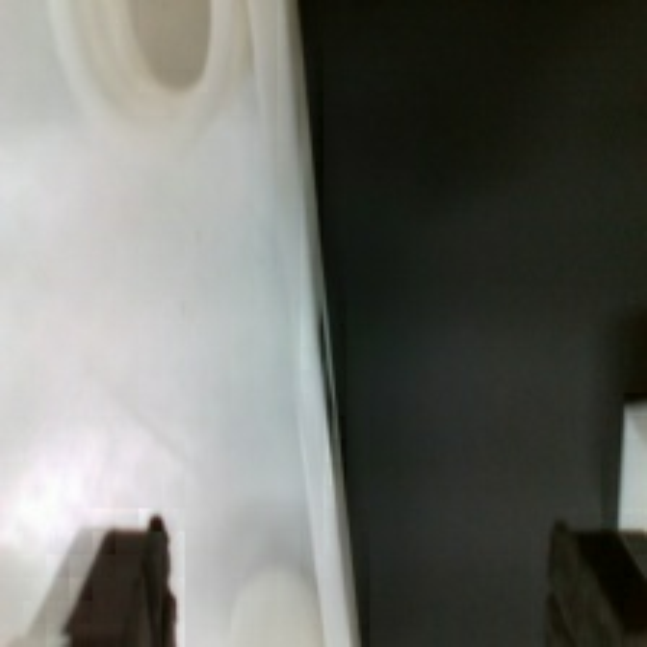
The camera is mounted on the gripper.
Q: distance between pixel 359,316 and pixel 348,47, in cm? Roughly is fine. 4 cm
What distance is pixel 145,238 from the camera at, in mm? 137 mm
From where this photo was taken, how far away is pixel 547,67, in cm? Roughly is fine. 12 cm
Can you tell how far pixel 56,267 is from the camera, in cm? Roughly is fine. 14 cm
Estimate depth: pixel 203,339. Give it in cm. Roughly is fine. 14 cm
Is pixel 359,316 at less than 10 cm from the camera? No
